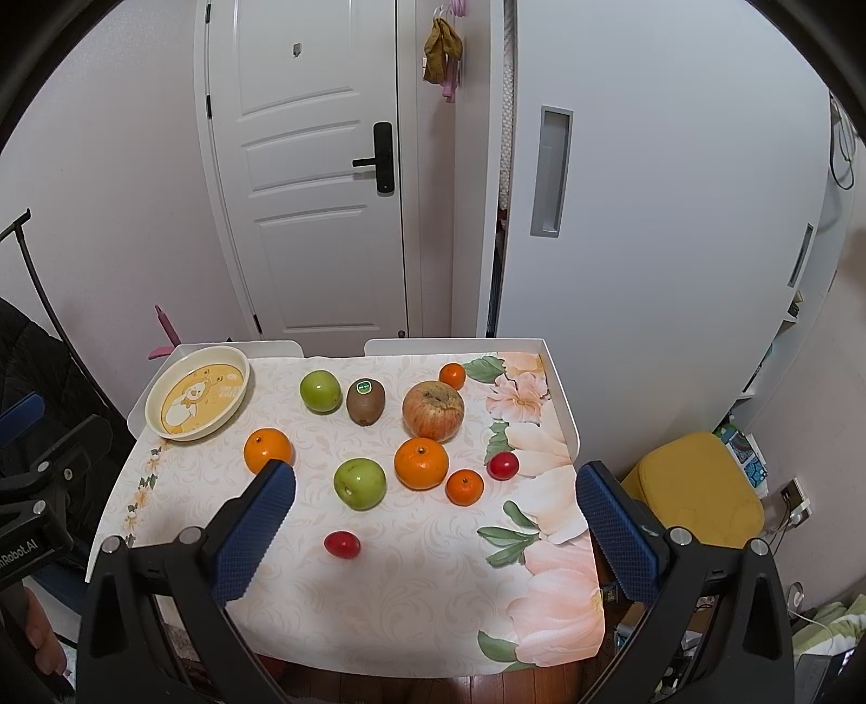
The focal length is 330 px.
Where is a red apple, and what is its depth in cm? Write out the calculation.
Pixel: (431, 404)
Opposite edges: (403, 402), (463, 418)
Size in pixels = sqrt((463 - 403)^2 + (418 - 402)^2) = 62 px
True size: about 6.8 cm
Distance from the camera = focal length * true size / size in pixels = 330 * 6.8 / 62 = 36.2 cm
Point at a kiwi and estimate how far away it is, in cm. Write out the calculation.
Pixel: (365, 399)
Opposite edges: (365, 378), (365, 425)
Size in pixels = 425 - 378 = 47 px
True size: about 6.0 cm
Distance from the camera = focal length * true size / size in pixels = 330 * 6.0 / 47 = 42.1 cm
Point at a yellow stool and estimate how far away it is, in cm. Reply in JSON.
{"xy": [690, 482], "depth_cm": 62.5}
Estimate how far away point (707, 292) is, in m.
0.498
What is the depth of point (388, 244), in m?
1.241
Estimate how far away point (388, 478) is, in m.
0.352
